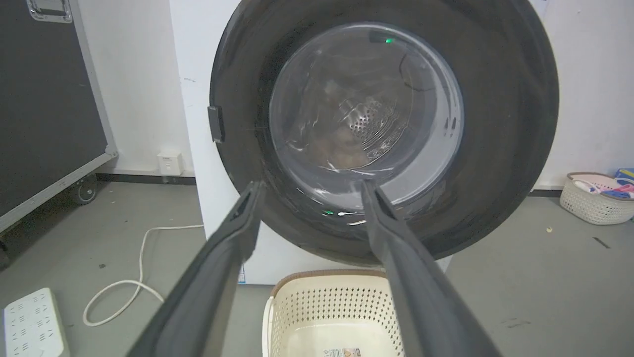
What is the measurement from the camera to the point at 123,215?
3.016ft

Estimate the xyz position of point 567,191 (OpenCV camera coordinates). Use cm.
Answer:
(118.5, 8.9, 108.9)

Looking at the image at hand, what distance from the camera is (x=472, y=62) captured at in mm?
368

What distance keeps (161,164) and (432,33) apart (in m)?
1.140

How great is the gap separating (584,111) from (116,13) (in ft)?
6.347

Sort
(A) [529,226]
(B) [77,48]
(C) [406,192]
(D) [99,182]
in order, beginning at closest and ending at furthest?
(C) [406,192], (B) [77,48], (A) [529,226], (D) [99,182]

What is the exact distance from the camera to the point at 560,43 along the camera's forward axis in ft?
2.894

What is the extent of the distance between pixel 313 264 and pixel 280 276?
0.314 feet

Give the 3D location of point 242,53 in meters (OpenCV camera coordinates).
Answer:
(-0.116, -0.187, 0.377)

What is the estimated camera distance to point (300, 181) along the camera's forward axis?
1.693ft

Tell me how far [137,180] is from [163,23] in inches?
28.14

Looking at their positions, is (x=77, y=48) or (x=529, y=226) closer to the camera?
(x=77, y=48)

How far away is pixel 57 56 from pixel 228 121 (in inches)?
32.93

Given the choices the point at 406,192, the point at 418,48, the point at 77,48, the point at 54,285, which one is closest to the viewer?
the point at 418,48

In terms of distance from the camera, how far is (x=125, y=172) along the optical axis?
1.112 m

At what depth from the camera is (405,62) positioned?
42.0 centimetres

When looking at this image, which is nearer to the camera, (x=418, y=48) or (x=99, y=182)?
(x=418, y=48)

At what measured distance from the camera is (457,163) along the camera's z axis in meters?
0.435

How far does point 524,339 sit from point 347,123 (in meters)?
0.691

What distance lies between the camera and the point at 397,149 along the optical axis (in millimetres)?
509

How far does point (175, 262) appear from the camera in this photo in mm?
735

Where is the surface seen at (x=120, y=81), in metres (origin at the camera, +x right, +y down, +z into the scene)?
(-0.779, -0.364, 0.929)

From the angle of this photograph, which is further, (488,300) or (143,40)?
(143,40)
